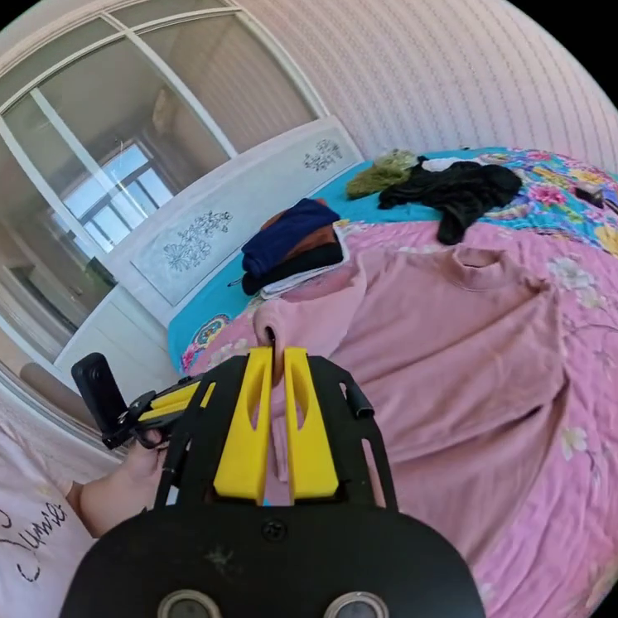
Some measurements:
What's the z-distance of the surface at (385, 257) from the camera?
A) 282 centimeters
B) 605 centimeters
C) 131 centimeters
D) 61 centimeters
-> D) 61 centimeters
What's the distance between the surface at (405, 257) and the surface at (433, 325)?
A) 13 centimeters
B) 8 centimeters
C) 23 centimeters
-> C) 23 centimeters
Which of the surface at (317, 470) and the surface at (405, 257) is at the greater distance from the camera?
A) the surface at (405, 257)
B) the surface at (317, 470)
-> A) the surface at (405, 257)
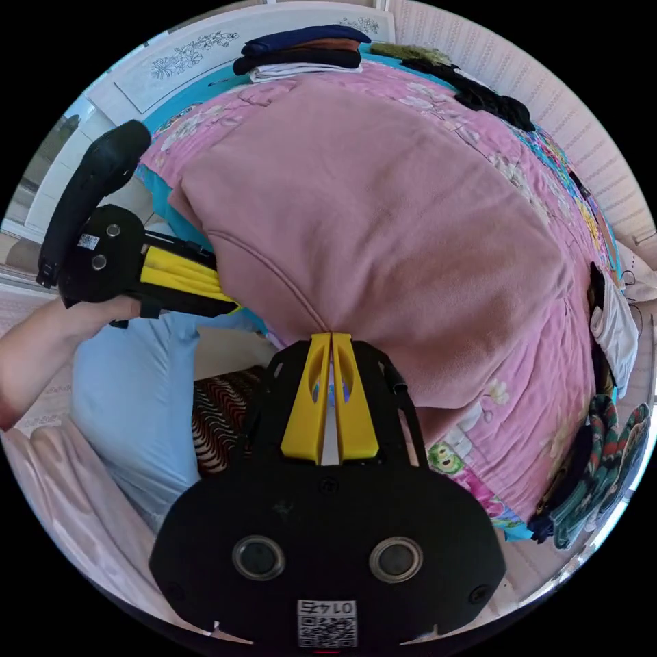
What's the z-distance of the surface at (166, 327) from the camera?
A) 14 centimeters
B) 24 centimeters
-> B) 24 centimeters
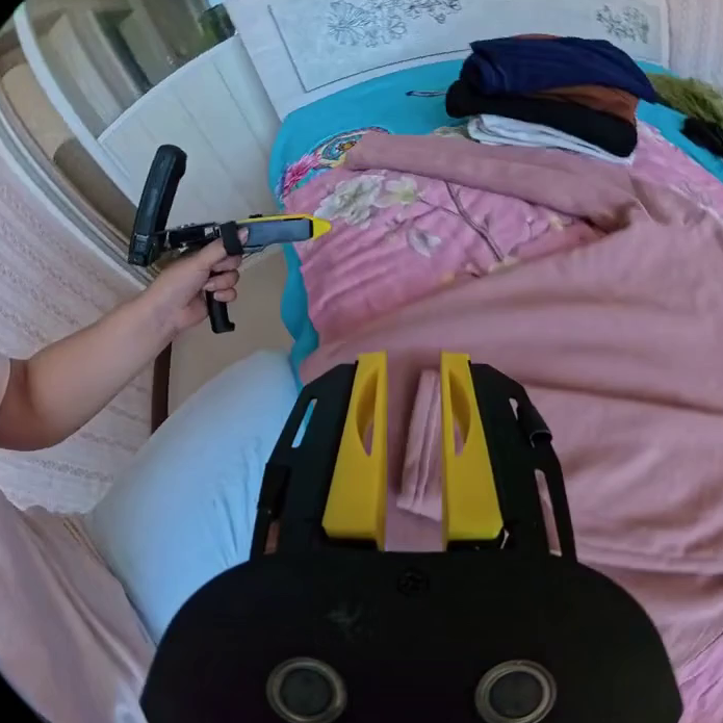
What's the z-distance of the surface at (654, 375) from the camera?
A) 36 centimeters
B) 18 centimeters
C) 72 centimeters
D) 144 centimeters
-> B) 18 centimeters
